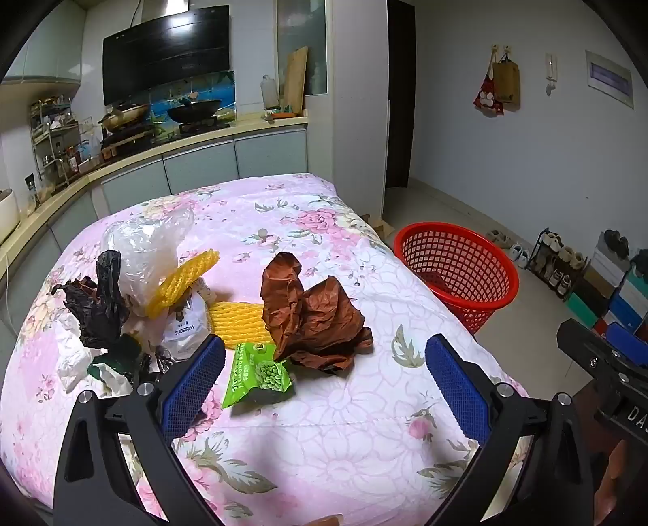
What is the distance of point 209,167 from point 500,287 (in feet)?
4.027

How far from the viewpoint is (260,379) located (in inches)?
6.07

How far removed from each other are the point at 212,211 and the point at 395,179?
2.303 meters

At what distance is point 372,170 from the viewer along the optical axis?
1.166 metres

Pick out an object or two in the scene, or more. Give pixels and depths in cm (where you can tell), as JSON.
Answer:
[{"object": "kitchen counter", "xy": [162, 146], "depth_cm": 88.2}, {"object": "red mesh basket", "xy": [458, 271]}, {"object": "green snack packet", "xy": [259, 374], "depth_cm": 15.8}, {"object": "crumpled brown bag", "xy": [316, 316], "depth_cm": 15.8}, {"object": "black bag", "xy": [101, 304]}, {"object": "floral quilt", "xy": [308, 437], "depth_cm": 14.1}]

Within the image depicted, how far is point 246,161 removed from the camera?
1126mm

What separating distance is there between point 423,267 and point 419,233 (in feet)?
0.251

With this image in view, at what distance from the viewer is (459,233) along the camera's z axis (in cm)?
40.1

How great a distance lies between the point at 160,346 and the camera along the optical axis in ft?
0.535

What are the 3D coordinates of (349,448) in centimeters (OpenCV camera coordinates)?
(1.7, 12.0, 13.4)

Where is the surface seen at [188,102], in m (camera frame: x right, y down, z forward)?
(-0.651, -0.808, 0.881)

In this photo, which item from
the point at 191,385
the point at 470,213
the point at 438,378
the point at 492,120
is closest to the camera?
the point at 191,385

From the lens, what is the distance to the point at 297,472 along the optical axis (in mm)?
121

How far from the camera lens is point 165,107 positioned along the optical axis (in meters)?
1.123

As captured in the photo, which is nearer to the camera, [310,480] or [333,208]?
[310,480]

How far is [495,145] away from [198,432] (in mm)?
2203

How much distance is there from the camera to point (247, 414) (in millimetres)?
154

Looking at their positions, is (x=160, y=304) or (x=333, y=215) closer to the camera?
(x=160, y=304)
